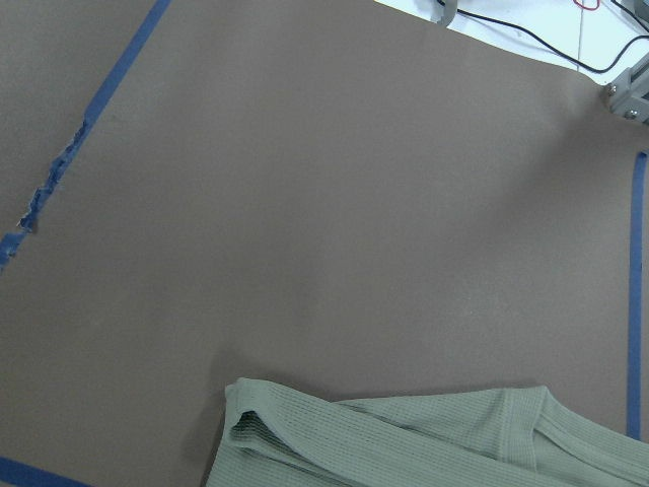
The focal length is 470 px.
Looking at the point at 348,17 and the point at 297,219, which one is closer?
the point at 297,219

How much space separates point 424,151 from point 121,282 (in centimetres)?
22.6

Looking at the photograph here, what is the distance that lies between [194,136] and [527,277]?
24.8 cm

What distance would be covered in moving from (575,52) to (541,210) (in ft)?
1.089

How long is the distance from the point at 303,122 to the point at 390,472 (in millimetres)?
234

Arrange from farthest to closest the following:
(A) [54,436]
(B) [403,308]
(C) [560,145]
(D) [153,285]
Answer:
(C) [560,145] > (B) [403,308] > (D) [153,285] > (A) [54,436]

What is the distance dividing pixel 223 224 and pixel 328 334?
9.5cm

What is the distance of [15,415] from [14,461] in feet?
0.072

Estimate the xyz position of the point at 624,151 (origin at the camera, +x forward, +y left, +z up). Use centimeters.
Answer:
(38.6, -24.5, 7.8)

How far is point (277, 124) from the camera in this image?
0.336 meters

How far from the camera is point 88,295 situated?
0.884 ft

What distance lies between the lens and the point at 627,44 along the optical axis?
0.588 meters

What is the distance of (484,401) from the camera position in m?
0.286

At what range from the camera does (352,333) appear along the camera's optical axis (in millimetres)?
290

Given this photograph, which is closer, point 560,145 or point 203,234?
point 203,234

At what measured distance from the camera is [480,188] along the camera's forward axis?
34.7 centimetres

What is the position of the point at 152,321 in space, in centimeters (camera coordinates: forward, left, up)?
(27.1, 9.9, -4.3)

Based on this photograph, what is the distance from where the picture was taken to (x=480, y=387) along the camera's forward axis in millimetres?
292

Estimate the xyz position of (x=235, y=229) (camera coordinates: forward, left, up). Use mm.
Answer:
(301, 57, 11)

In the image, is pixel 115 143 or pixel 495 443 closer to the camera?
pixel 495 443

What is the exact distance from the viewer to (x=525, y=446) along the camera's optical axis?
0.281 m

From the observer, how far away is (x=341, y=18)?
1.260ft

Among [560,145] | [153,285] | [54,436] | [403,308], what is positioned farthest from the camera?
[560,145]
